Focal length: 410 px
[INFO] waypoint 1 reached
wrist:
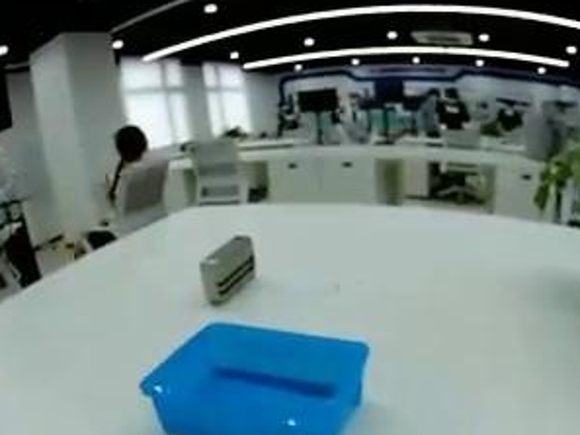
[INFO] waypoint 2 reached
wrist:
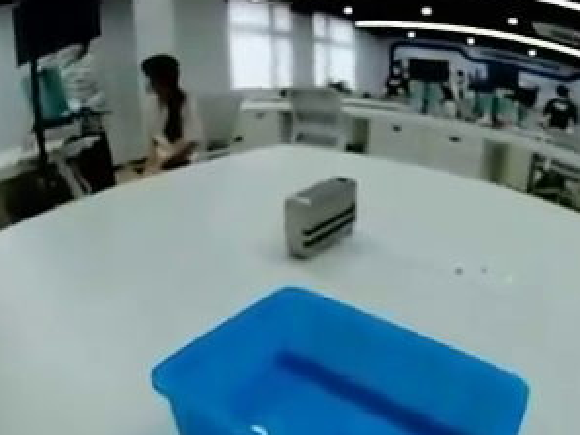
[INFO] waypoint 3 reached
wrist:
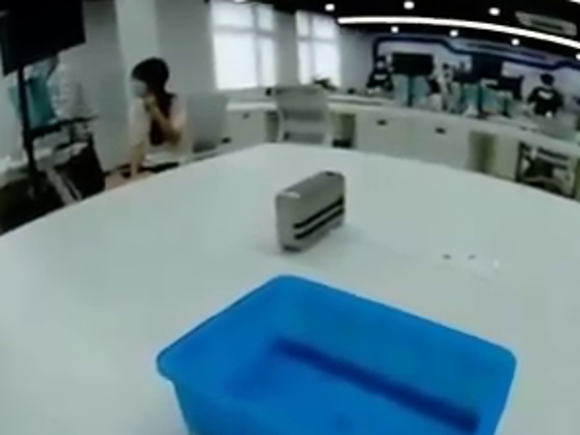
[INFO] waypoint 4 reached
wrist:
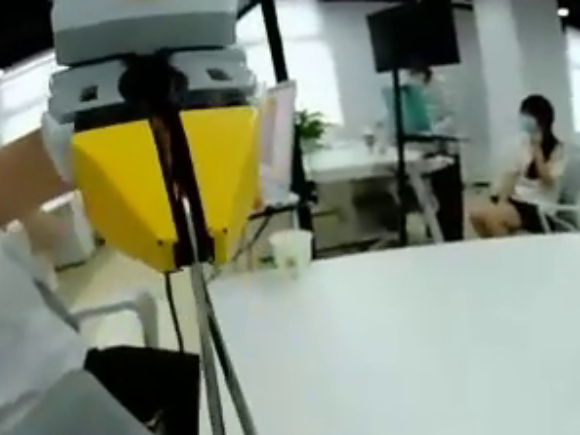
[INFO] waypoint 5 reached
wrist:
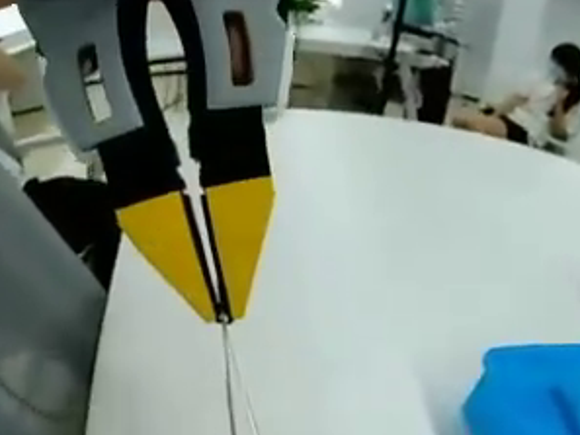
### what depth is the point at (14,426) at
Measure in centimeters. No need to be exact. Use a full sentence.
The estimated depth of the point at (14,426) from the camera is 19 centimetres.

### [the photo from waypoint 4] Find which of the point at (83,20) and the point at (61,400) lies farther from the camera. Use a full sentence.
Seen from the camera, of the point at (83,20) and the point at (61,400) the further one is the point at (61,400).

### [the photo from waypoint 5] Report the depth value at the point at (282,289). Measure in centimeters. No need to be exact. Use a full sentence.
From where the picture was taken, the point at (282,289) is about 33 centimetres away.

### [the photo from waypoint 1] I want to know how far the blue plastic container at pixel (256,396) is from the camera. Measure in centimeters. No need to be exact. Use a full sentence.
From where the picture was taken, the blue plastic container at pixel (256,396) is about 35 centimetres away.

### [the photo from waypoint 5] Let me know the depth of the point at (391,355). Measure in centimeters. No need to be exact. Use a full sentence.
Along the camera's viewing axis, the point at (391,355) is 28 centimetres out.

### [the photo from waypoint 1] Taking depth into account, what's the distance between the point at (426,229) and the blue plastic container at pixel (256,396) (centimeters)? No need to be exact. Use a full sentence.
distance from the point at (426,229) to the blue plastic container at pixel (256,396) is roughly 63 centimetres

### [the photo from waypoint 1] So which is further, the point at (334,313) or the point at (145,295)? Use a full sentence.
Seen from the camera, of the point at (334,313) and the point at (145,295) the further one is the point at (145,295).

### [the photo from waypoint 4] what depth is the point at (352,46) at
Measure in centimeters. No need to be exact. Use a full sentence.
The camera is separated from the point at (352,46) by 448 centimetres.

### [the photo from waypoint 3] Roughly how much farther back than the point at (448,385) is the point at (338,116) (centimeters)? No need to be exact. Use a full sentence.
Relative to the camera, the point at (338,116) is deeper than the point at (448,385) by 284 centimetres.

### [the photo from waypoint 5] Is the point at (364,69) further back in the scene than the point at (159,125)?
Yep.

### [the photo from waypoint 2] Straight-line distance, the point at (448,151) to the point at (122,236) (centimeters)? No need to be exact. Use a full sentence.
The distance separating the point at (448,151) and the point at (122,236) is roughly 236 centimetres.

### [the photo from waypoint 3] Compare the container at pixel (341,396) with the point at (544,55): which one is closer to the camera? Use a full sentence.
Looking at the container at pixel (341,396) and the point at (544,55), the camera sits closer to the container at pixel (341,396).

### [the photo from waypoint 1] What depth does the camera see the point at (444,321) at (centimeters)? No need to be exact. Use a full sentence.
The camera is separated from the point at (444,321) by 47 centimetres.

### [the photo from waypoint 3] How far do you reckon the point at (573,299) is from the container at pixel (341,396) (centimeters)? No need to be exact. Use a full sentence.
The 3D distance between the point at (573,299) and the container at pixel (341,396) comes to 30 centimetres.

